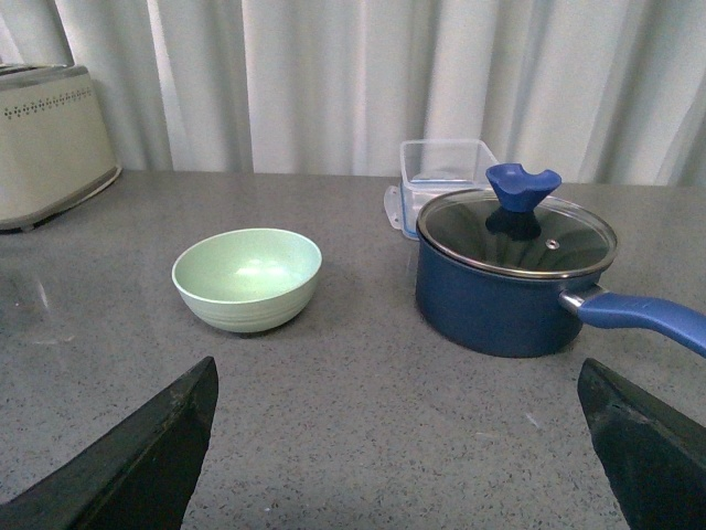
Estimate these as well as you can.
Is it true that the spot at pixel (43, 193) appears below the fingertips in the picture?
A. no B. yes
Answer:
A
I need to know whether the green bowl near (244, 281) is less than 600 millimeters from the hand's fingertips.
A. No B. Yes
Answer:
B
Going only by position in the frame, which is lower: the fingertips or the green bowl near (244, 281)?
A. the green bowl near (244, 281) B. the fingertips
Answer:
B
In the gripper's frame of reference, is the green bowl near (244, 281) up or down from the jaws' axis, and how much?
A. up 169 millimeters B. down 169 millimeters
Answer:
B
